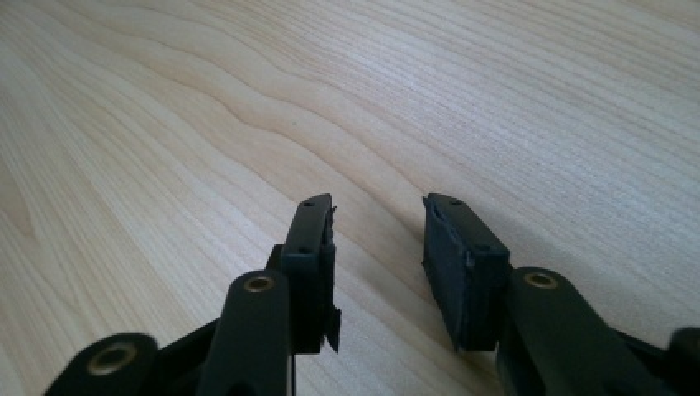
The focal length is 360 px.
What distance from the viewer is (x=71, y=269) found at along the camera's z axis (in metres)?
0.158

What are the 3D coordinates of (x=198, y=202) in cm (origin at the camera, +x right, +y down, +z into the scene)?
(-6.2, 0.1, 14.7)

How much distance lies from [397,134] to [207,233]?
8.4cm

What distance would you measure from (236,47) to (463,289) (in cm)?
14.5

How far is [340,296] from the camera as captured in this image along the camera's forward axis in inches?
4.80

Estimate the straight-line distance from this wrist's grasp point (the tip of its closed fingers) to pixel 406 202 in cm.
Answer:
1.7

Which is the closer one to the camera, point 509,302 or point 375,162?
point 509,302

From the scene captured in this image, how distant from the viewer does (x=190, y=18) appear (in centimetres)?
17.6

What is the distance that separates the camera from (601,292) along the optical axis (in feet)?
0.335

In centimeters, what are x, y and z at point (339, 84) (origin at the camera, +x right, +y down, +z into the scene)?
(-0.4, -4.5, 14.2)

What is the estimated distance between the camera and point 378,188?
0.128m

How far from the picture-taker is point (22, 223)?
0.574ft

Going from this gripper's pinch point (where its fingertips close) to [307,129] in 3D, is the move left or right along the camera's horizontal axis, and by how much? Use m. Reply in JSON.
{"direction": "left", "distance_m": 0.025}

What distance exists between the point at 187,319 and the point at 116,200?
0.067m

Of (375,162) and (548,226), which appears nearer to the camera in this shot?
(548,226)

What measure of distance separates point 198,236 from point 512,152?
0.397ft

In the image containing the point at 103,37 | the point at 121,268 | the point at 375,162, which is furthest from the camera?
the point at 103,37

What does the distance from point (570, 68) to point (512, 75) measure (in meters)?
0.018

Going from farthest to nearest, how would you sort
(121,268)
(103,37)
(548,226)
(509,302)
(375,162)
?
(103,37), (121,268), (375,162), (548,226), (509,302)

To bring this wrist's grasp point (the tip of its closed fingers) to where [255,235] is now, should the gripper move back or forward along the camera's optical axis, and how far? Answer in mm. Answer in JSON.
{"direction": "forward", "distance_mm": 24}

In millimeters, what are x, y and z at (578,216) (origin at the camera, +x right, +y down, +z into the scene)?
(70, 5, 108)

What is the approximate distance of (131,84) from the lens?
177mm

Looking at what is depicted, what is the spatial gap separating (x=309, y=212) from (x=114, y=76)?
158 millimetres

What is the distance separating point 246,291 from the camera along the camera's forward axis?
6.8cm

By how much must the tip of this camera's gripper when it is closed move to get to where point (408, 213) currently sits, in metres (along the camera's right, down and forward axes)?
(0.012, -0.003, 0.010)

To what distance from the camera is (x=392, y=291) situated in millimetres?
118

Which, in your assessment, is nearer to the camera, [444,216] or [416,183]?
[444,216]
